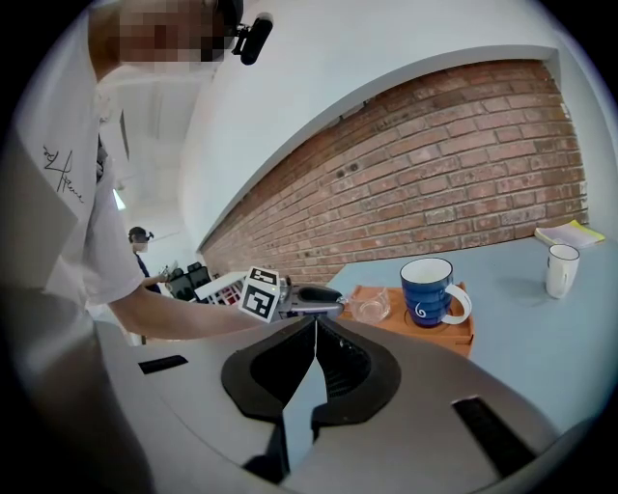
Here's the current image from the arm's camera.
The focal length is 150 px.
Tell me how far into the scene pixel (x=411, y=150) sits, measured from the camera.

It's roughly 16.6 inches from the lens.

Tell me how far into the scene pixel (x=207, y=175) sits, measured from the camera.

It's roughly 48.7 inches from the lens.

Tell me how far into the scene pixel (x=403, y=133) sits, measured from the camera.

It's roughly 16.3 inches from the lens.

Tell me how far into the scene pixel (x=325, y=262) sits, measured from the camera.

It's roughly 33.9 inches from the lens.

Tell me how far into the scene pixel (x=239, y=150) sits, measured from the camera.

It's roughly 30.9 inches from the lens.

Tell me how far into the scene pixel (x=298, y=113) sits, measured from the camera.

It's roughly 19.0 inches from the lens.

